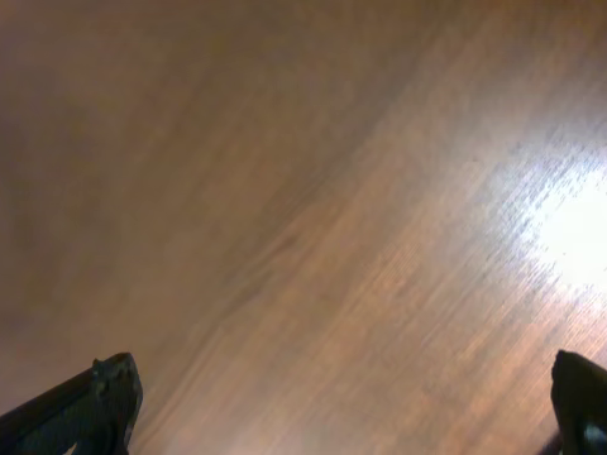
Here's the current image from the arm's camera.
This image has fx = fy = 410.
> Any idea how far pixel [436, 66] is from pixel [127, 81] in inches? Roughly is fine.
10 inches
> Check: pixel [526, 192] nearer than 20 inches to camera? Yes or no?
Yes
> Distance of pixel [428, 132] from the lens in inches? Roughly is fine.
13 inches
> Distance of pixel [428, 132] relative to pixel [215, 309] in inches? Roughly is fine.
9 inches
